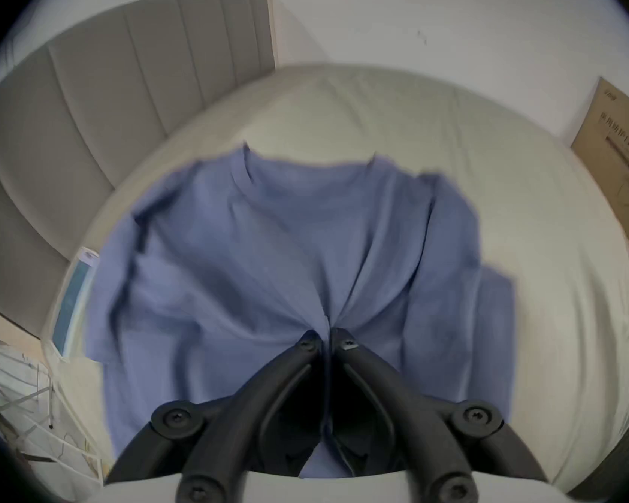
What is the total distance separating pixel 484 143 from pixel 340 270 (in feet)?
1.28

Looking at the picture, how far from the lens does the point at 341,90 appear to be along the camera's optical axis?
405 mm

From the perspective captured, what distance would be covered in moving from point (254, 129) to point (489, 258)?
1.231 ft

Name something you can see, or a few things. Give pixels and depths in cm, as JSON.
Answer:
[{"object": "shirt", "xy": [276, 248], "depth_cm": 17.7}]

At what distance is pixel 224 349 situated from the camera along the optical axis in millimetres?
138

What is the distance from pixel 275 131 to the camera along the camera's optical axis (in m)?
0.30

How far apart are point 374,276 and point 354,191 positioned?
97mm

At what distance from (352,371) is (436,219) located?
0.16 meters

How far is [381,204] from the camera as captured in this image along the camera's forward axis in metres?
0.20

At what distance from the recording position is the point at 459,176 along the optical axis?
0.23 meters

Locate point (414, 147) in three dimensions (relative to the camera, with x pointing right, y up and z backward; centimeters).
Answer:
(14.2, 14.9, -26.0)

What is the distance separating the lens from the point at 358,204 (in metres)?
0.20

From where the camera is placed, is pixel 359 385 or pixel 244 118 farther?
pixel 244 118

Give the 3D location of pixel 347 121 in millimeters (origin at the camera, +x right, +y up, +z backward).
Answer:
(52, 214, -305)

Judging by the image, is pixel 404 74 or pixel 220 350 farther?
pixel 404 74

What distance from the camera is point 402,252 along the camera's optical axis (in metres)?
0.17

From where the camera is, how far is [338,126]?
296mm

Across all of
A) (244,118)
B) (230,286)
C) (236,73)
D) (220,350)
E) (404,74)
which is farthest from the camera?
(404,74)
